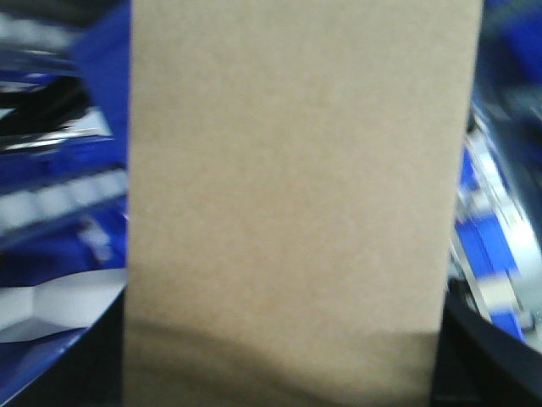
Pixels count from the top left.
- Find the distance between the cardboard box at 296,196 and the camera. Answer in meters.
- Approximately 0.08 m.
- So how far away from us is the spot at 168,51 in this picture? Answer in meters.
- The camera is 0.09 m from the spot at 168,51.
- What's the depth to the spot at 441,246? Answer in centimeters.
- Around 8 cm.
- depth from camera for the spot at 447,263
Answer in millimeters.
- The depth is 81 mm.
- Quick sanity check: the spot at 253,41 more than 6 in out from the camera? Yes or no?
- No.
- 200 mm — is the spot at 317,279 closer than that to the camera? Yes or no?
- Yes.
